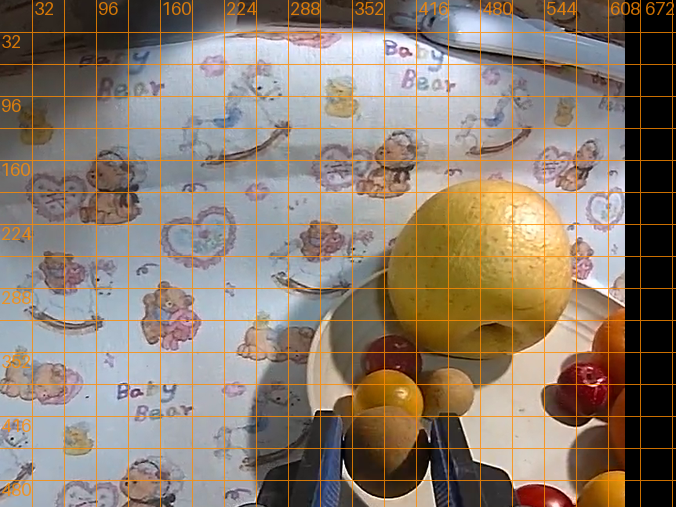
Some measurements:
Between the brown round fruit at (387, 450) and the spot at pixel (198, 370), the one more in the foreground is the brown round fruit at (387, 450).
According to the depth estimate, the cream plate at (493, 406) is 202 mm from the camera.
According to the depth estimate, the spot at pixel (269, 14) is 258 mm from the camera.
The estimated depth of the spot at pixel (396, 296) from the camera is 218 mm.
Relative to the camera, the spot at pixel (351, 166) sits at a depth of 229 mm.
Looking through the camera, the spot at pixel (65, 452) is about 181 mm away.
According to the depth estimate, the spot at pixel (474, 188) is 200 mm from the camera.
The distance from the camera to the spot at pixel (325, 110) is 207 mm.
